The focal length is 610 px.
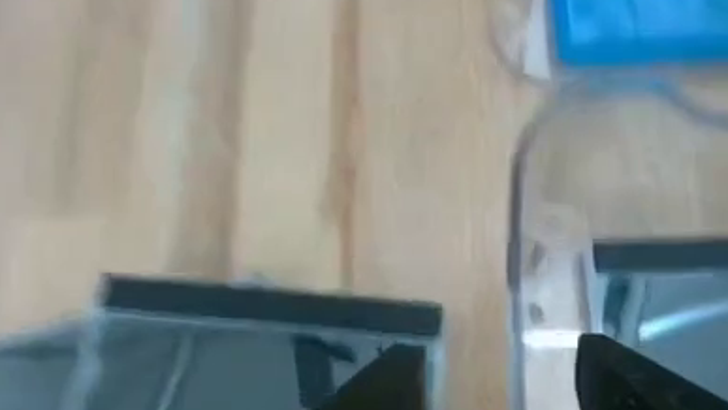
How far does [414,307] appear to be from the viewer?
0.209 meters

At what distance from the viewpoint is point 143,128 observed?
27.2cm

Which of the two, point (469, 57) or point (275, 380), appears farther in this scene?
point (469, 57)

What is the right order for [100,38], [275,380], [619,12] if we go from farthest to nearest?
1. [100,38]
2. [619,12]
3. [275,380]

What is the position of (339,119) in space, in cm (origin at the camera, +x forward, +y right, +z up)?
(26.0, -0.9, 3.5)

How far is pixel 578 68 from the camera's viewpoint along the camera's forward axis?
253 millimetres

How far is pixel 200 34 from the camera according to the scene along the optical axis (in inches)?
11.25

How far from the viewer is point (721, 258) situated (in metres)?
0.215

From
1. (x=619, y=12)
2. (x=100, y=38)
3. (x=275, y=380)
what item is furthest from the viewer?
(x=100, y=38)

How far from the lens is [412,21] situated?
0.273 meters

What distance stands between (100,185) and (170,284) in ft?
0.214

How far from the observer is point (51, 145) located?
275 mm

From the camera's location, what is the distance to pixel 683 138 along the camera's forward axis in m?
0.237

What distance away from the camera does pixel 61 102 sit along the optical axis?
28.2 cm

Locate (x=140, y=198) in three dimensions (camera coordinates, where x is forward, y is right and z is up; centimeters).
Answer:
(25.9, -8.9, 0.2)

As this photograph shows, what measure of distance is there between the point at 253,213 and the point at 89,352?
0.076 m

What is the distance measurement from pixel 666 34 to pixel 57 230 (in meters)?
0.258

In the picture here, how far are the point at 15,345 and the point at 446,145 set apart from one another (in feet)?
0.583

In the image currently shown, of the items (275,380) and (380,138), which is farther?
(380,138)

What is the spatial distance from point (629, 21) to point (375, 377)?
0.713 ft

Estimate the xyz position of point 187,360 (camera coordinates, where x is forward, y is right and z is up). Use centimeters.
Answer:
(21.2, -5.9, -5.3)

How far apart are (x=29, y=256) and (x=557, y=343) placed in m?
0.208
